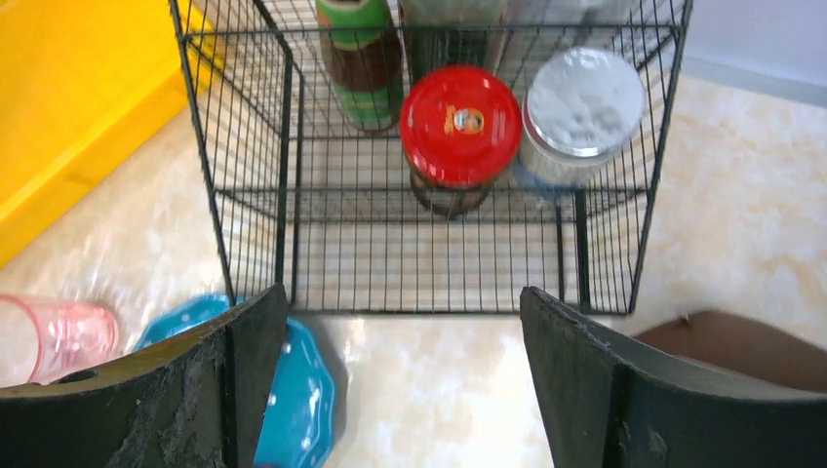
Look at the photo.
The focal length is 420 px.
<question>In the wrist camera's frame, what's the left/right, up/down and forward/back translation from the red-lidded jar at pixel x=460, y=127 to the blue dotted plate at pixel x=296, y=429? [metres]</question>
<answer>left: 0.127 m, down: 0.227 m, forward: 0.141 m</answer>
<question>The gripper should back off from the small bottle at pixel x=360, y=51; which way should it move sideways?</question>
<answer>right</answer>
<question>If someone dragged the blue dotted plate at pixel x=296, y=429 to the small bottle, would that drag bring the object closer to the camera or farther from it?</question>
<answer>closer</answer>
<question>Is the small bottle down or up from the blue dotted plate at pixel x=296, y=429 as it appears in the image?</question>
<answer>up</answer>
